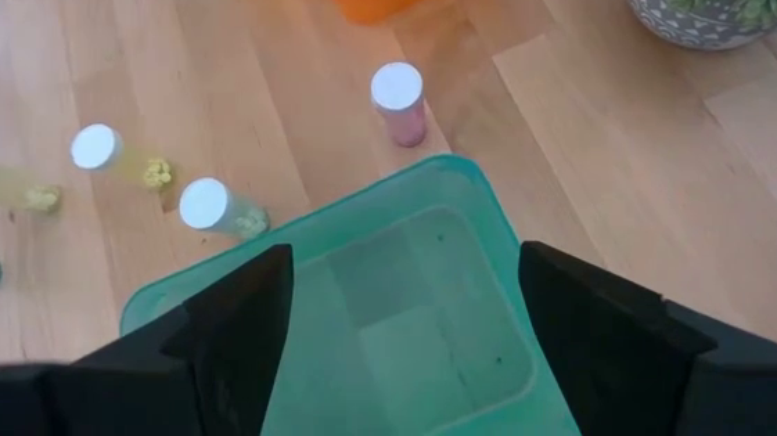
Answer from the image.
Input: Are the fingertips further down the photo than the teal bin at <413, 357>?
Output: No.
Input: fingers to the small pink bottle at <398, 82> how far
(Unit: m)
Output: 0.136 metres.
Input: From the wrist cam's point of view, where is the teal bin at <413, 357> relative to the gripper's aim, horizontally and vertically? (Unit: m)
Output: Right: 0.015 metres; down: 0.120 metres.
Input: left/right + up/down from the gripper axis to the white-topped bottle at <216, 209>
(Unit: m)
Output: Left: 0.086 metres; down: 0.033 metres.
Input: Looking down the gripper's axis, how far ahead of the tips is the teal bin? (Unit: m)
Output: 0.103 metres.
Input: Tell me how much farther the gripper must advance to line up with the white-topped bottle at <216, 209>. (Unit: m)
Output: 0.109 metres.
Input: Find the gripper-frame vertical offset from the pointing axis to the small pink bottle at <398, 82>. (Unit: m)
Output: Up: 0.026 metres.
